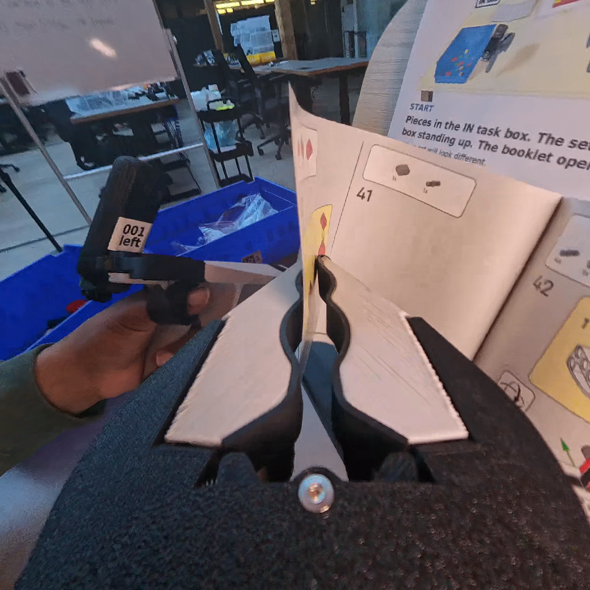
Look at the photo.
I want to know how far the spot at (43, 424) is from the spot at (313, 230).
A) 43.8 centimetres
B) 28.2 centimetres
B
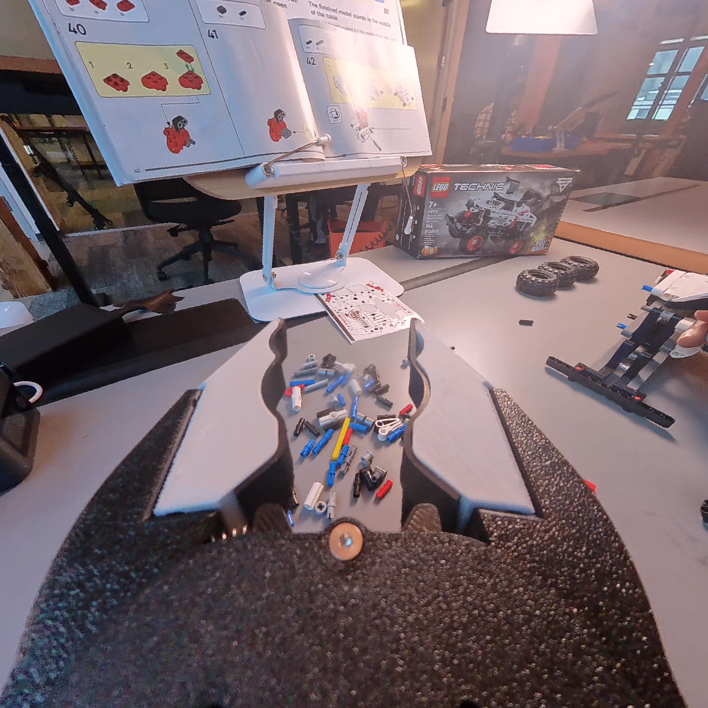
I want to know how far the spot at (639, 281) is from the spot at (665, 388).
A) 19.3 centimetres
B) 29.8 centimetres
B
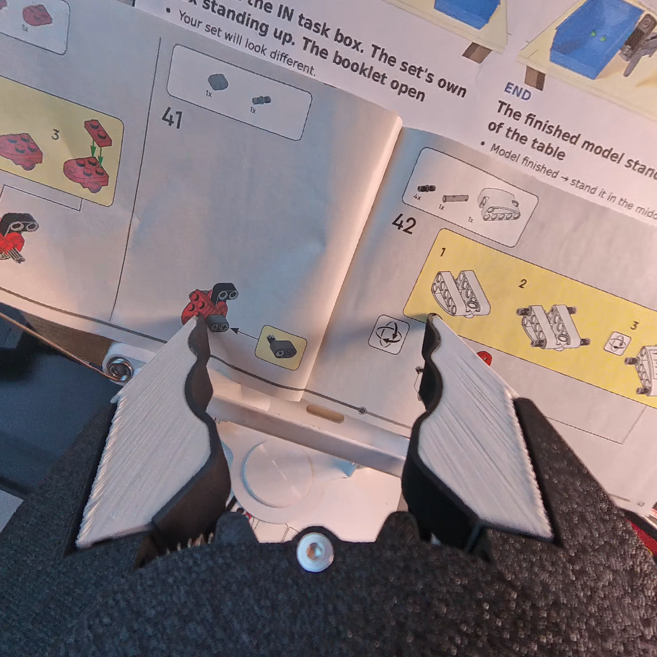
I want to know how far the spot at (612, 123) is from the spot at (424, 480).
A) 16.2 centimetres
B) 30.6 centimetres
A
